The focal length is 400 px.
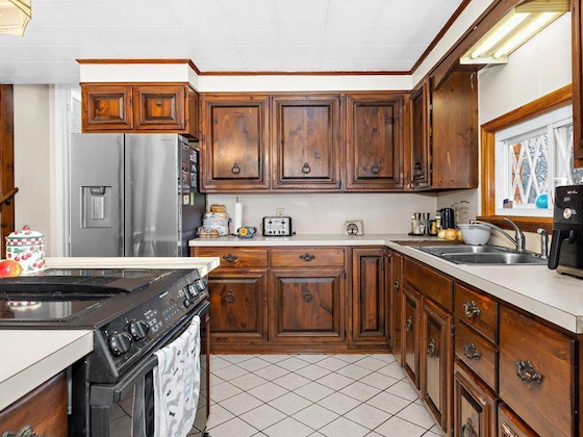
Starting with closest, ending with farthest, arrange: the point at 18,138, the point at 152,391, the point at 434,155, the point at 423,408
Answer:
the point at 152,391 < the point at 423,408 < the point at 434,155 < the point at 18,138

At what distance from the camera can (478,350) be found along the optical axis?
1437mm

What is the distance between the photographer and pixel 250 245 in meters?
3.10

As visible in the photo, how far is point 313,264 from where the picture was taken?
3104 mm

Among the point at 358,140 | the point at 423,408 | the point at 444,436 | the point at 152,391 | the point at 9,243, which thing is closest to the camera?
the point at 152,391

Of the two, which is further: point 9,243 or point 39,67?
point 39,67

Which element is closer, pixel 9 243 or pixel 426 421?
pixel 9 243

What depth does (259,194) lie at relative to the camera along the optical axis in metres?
3.53

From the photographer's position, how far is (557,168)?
2012 millimetres

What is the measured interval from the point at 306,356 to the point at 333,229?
1184mm

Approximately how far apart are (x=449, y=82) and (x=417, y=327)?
1.71 meters

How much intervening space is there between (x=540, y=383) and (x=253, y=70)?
299 cm

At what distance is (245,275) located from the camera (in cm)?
312

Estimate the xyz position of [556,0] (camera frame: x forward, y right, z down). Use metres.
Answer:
(1.54, 1.07, -0.88)

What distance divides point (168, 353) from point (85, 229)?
2.23 meters

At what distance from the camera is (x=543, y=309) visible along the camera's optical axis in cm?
101

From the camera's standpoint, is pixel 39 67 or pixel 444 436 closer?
pixel 444 436

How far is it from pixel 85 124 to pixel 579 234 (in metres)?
3.27

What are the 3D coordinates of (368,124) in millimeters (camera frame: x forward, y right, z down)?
(3306, 648, -796)

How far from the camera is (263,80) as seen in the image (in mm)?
3360

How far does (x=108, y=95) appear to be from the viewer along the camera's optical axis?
3145 millimetres

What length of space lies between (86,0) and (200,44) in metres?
0.75

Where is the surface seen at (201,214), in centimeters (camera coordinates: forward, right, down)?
(356, -80, -3)
